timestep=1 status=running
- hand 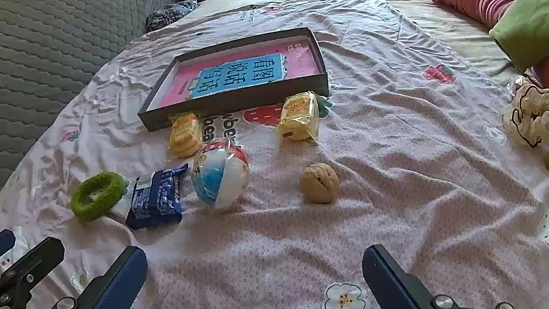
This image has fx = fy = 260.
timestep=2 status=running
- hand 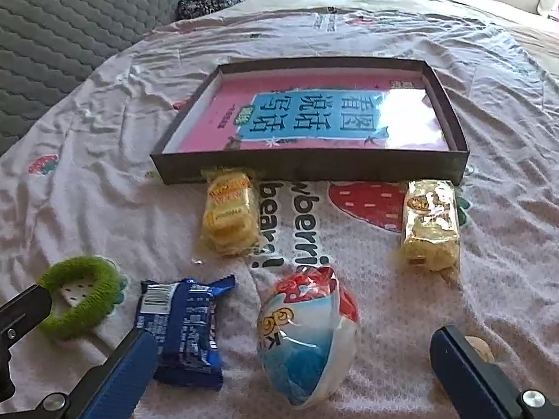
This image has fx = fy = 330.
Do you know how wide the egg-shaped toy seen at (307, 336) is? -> 52 millimetres
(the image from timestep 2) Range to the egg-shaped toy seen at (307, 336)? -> 135 millimetres
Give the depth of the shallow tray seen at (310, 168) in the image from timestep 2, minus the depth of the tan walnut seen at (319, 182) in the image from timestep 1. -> 80 millimetres
